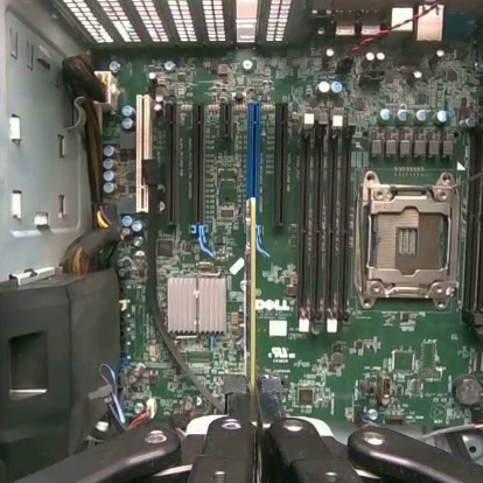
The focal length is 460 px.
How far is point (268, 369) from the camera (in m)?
0.360
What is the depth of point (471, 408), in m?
0.355
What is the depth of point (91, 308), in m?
0.275
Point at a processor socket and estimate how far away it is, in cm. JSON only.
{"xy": [407, 223], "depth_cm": 34.4}
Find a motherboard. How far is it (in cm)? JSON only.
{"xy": [354, 153], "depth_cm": 34.6}
